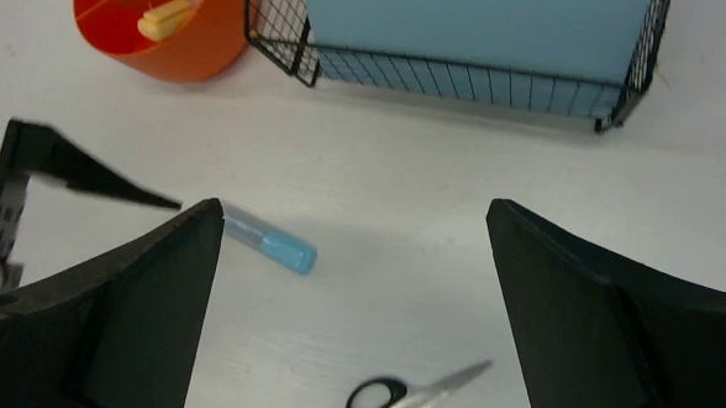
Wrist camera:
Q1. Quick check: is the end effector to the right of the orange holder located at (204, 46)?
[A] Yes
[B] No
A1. [A]

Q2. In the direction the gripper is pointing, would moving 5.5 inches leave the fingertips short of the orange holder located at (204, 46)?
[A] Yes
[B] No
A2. [A]

